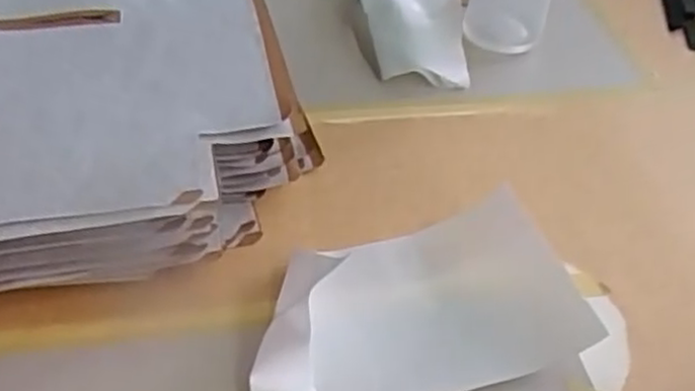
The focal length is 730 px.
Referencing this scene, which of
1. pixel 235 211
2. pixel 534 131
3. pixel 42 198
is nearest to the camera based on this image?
pixel 42 198

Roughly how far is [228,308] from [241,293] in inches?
0.51

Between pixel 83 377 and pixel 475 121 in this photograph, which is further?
pixel 475 121

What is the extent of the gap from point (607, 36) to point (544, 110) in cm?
13.3

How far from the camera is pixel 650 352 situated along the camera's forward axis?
15.96 inches

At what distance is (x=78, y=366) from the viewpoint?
1.177 ft

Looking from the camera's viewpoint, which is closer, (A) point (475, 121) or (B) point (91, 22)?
(B) point (91, 22)

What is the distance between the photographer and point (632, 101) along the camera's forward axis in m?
0.56

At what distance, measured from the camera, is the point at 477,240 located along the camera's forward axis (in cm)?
43.5

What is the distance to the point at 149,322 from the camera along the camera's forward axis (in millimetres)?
383

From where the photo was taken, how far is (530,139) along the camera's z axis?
518mm

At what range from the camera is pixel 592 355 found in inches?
14.92

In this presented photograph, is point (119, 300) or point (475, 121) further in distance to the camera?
point (475, 121)

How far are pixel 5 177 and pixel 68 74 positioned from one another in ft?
0.29

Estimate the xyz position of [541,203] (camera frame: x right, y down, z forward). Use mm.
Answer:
(126, 5, 471)

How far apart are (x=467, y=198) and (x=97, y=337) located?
0.776ft

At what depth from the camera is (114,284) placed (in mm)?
397

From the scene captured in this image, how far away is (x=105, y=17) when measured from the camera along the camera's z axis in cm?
46.5

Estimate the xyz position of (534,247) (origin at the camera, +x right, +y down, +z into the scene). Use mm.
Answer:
(109, 31, 422)

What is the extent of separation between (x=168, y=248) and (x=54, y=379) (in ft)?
0.28

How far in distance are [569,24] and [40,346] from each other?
491mm

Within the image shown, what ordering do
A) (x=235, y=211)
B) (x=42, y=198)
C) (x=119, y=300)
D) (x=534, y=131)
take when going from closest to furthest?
(x=42, y=198), (x=119, y=300), (x=235, y=211), (x=534, y=131)

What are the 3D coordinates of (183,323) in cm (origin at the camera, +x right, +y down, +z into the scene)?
(-8.7, 6.8, 38.6)
